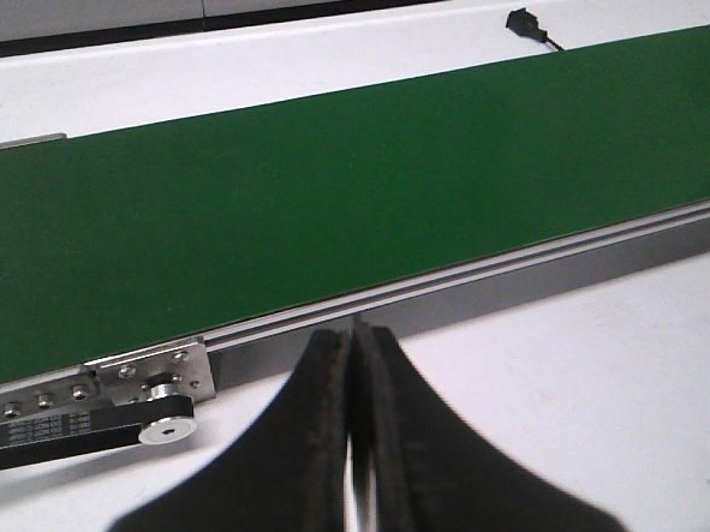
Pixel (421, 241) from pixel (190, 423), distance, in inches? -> Approx. 5.9 in
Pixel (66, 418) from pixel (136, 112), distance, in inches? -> Approx. 10.7 in
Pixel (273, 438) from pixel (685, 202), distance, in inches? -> Approx. 13.6 in
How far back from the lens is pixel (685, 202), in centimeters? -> Approx. 35.0 cm
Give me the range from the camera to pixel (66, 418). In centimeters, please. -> Approx. 27.0 cm
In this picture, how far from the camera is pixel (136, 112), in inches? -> Approx. 18.1 in
